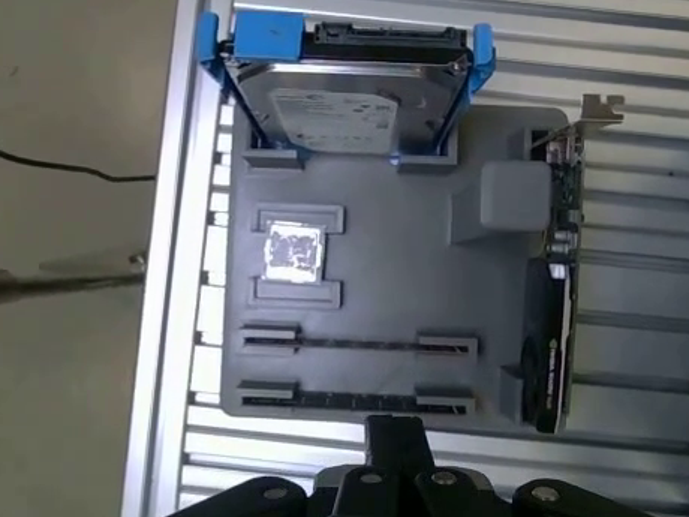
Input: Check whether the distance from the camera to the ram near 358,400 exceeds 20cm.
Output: yes
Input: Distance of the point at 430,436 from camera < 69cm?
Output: yes
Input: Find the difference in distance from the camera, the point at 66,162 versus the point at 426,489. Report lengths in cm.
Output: 108.0cm
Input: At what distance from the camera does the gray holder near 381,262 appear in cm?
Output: 37.9cm
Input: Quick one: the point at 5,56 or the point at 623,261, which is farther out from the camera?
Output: the point at 5,56
